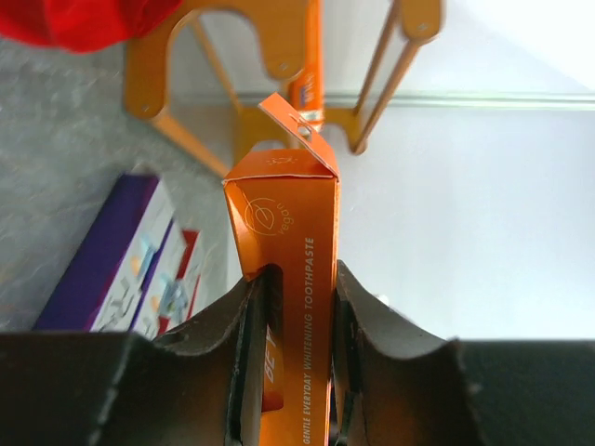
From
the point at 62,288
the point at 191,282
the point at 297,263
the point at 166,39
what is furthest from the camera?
the point at 191,282

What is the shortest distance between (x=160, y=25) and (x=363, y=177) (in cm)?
59.7

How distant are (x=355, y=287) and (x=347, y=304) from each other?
0.047 ft

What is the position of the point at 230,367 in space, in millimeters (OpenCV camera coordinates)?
(-14, 27, 68)

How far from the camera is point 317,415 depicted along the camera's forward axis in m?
0.12

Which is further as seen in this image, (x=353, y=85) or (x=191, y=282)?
(x=353, y=85)

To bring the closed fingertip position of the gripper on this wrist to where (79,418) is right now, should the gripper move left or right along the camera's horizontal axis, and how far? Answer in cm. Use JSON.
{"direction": "left", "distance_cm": 1.7}

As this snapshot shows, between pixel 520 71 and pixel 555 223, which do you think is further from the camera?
pixel 555 223

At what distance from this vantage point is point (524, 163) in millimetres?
863

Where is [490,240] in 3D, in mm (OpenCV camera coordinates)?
(444, 37, 859)

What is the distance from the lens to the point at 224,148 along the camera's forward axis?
76.3cm

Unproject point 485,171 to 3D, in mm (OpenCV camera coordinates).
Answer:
(436, -127, 865)

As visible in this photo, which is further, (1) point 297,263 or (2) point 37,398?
(1) point 297,263

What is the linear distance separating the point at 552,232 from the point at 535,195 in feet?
0.32

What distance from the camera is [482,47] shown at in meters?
0.70

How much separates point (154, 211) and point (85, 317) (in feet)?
0.39

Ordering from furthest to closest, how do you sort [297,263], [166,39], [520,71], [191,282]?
[520,71] > [191,282] > [166,39] > [297,263]

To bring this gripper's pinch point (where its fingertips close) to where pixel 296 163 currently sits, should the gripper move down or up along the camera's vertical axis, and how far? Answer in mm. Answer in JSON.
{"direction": "up", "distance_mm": 37}

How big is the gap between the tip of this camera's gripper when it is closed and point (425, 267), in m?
0.77

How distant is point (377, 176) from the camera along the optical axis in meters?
0.87

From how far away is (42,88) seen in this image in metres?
0.24

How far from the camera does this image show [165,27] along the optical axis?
0.35 metres

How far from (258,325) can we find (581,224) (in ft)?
3.30

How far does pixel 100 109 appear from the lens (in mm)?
315

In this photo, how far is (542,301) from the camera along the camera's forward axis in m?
0.85

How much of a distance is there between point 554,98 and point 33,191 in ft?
3.34

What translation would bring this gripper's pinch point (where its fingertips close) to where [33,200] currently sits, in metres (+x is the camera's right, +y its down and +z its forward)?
(-0.177, -0.035, 0.089)
